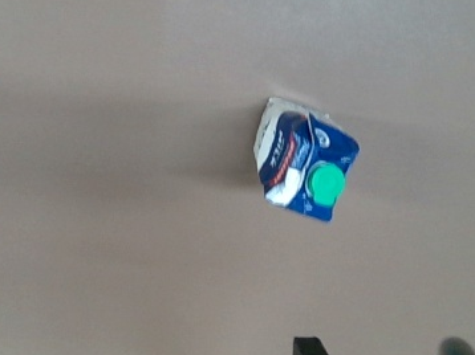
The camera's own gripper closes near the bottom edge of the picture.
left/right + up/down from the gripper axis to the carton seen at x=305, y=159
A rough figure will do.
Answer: right by 12 cm, up by 3 cm
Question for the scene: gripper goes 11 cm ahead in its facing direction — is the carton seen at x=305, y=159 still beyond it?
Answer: yep
